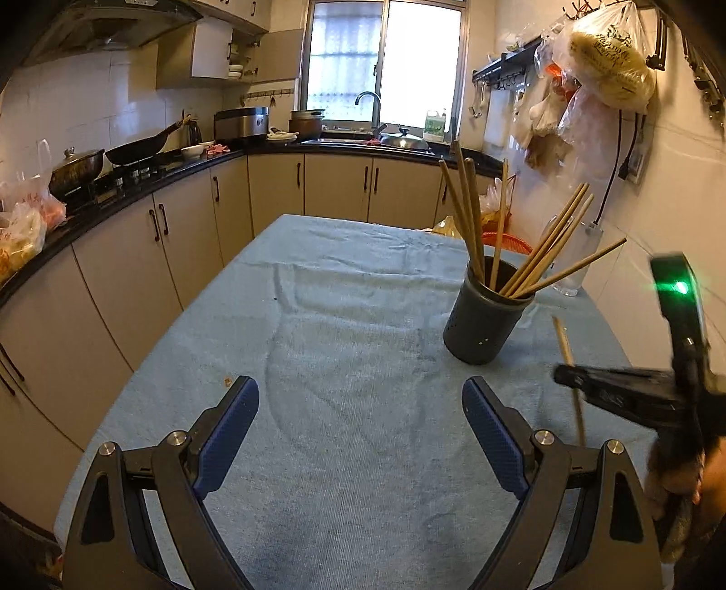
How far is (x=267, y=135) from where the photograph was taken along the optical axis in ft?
4.528

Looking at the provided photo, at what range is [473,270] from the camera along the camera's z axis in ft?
0.845

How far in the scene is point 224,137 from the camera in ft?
4.130

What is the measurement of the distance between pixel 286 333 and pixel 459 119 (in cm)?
189.3

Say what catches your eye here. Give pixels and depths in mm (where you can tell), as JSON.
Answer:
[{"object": "wok", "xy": [136, 153]}, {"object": "dark grey utensil cup", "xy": [488, 318], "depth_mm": 259}, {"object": "blue cloth-covered table", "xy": [340, 409], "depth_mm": 244}]

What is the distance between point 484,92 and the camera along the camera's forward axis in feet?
4.172

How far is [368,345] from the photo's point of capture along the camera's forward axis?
0.312 meters

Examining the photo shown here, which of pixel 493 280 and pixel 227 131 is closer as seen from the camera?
pixel 493 280

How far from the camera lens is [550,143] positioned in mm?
719

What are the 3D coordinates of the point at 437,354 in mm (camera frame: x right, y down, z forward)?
(87, 60, 308)

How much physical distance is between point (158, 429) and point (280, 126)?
206.4cm

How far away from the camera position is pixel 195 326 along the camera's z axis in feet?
0.991

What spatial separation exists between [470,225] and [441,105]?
1.938 m

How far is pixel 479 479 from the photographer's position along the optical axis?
19.0cm

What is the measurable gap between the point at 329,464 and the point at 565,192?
3.295 feet

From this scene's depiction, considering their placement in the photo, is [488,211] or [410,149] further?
[410,149]

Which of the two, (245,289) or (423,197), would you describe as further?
(423,197)

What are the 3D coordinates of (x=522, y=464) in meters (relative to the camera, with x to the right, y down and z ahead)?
(0.048, 0.048, 0.062)
